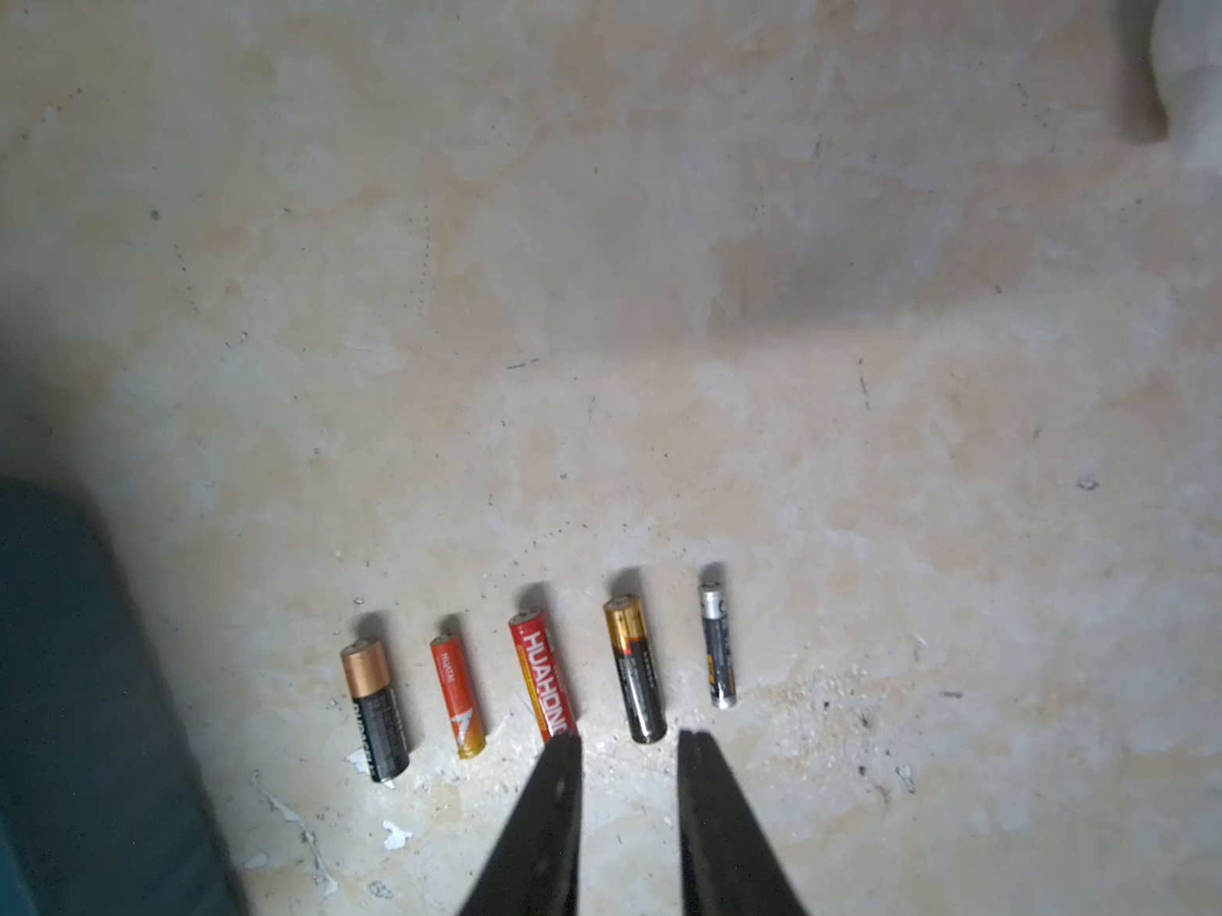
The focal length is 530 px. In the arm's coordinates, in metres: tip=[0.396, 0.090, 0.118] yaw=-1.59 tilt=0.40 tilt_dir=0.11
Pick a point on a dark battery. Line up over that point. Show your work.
Dark battery: pixel (624, 608)
Where the gripper would land: (631, 599)
Error right in the picture ≈ -0.002 m
Error up in the picture ≈ -0.002 m
Picture right, in the arm's axes = (cos(yaw), sin(yaw)) = (cos(-1.59), sin(-1.59)) = (-0.019, -1.000)
Picture up, in the arm's axes = (-sin(yaw), cos(yaw)) = (1.000, -0.019)
Move = error right · picture right + error up · picture up = -0.002 · (-0.019, -1.000) + (-0.002) · (1.000, -0.019) = (-0.002, 0.002) m
New position = tip + move = (0.396, 0.090) + (-0.002, 0.002) = (0.394, 0.092) m
Length of the move = √((-0.002)² + 0.002²) = 0.003 m
Lined up already (within 0.02 m)? 0.003 < 0.02, so yes
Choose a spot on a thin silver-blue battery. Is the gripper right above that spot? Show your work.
Thin silver-blue battery: pixel (713, 598)
Where the gripper would land: (631, 599)
Error right in the picture ≈ 0.029 m
Error up in the picture ≈ 0.001 m
Picture right, in the arm's axes = (cos(yaw), sin(yaw)) = (cos(-1.59), sin(-1.59)) = (-0.019, -1.000)
Picture up, in the arm's axes = (-sin(yaw), cos(yaw)) = (1.000, -0.019)
Move = error right · picture right + error up · picture up = 0.029 · (-0.019, -1.000) + 0.001 · (1.000, -0.019) = (0.000, -0.029) m
New position = tip + move = (0.396, 0.090) + (0.000, -0.029) = (0.396, 0.061) m
Length of the move = √(0.000² + (-0.029)²) = 0.029 m
Lined up (within 0.02 m)? 0.029 ≥ 0.02, so no
